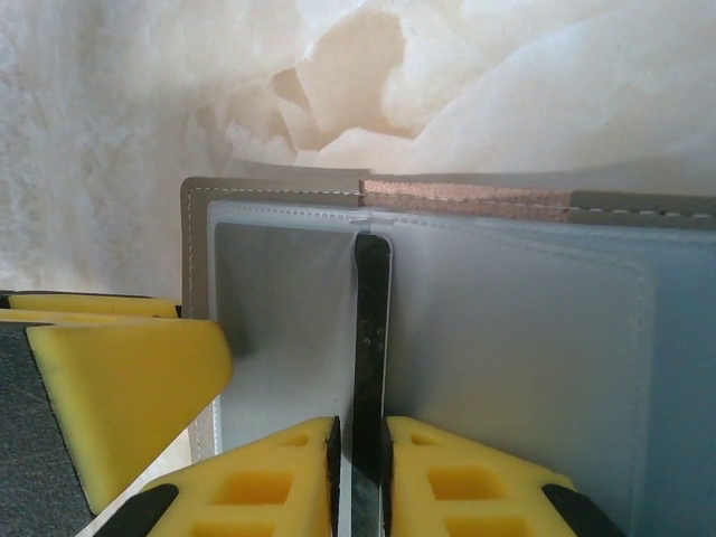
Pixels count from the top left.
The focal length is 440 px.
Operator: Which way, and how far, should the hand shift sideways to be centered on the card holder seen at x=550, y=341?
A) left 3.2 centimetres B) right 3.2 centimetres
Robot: B) right 3.2 centimetres
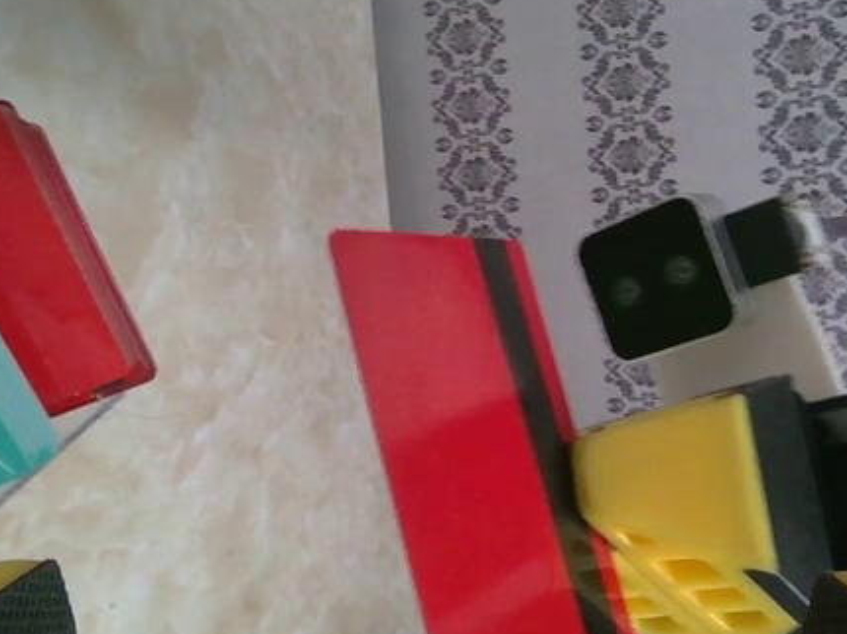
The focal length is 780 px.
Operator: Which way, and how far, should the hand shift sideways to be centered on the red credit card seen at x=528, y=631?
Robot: Right 1.5 centimetres.
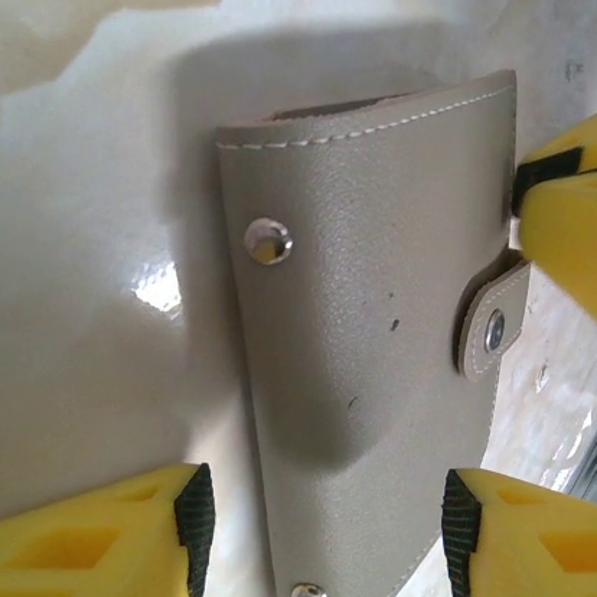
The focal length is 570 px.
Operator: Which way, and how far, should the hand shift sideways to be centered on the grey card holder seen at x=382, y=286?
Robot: Right 0.9 centimetres.
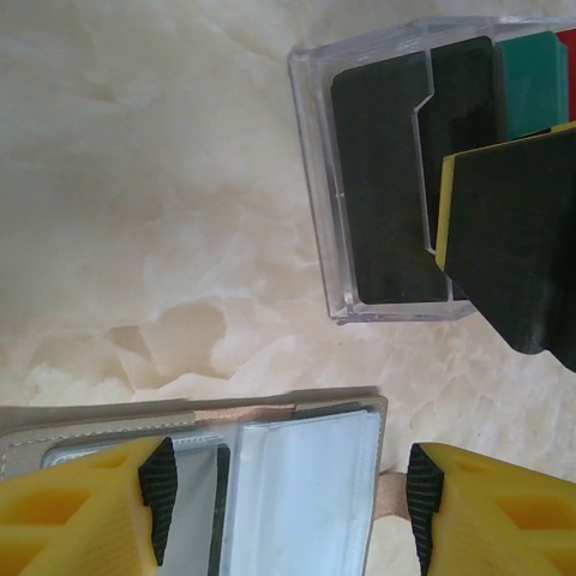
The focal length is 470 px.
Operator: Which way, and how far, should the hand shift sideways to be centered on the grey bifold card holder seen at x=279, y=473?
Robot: Left 0.5 centimetres.
